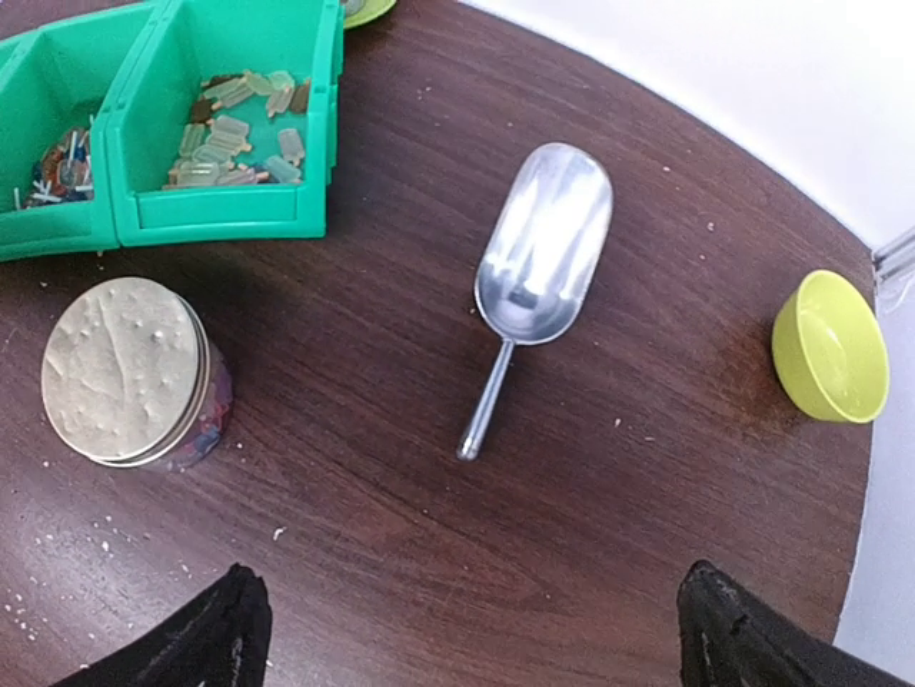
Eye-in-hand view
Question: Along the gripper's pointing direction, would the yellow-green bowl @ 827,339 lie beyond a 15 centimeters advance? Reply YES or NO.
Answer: YES

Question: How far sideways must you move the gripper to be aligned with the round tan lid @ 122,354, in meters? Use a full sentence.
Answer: With respect to the gripper tips, the lateral displacement of the round tan lid @ 122,354 is 0.148 meters to the left.

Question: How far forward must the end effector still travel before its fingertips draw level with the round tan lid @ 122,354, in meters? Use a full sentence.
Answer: The along-axis distance from the fingertips to the round tan lid @ 122,354 works out to 0.091 meters.

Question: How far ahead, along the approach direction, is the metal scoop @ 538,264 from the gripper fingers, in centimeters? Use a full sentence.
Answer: The approach-axis offset between the TCP and the metal scoop @ 538,264 is 17.8 centimeters.

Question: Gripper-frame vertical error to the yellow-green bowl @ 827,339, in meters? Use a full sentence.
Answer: For the arm to point straight at the yellow-green bowl @ 827,339, its up/down shift in the gripper frame is 0.036 meters down.

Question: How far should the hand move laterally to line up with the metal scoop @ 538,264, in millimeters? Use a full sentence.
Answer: The off-center distance of the metal scoop @ 538,264 from the gripper centerline is 35 millimeters to the right.

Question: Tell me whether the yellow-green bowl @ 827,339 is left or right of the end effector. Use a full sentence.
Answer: To grasp the yellow-green bowl @ 827,339, the jaws have to slide right.

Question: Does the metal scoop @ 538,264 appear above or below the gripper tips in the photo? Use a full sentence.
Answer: In the photo, the metal scoop @ 538,264 is above the gripper tips.

